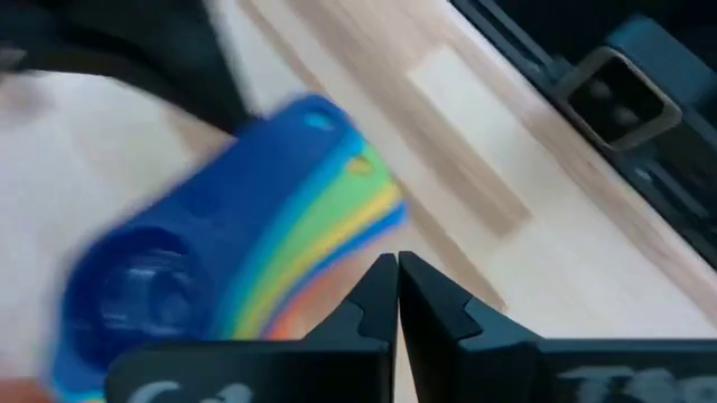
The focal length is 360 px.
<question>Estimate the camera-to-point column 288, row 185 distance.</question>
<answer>12.9 centimetres.</answer>
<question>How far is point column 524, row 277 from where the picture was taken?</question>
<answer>19.4 centimetres.</answer>
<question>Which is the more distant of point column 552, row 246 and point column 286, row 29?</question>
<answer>Point column 286, row 29.</answer>
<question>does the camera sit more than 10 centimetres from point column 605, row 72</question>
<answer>Yes.</answer>
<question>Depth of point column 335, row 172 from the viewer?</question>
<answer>13.3 centimetres.</answer>
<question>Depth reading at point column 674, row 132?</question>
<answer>16.8 centimetres.</answer>
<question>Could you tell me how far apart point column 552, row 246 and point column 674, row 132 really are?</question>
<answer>7.7 centimetres.</answer>
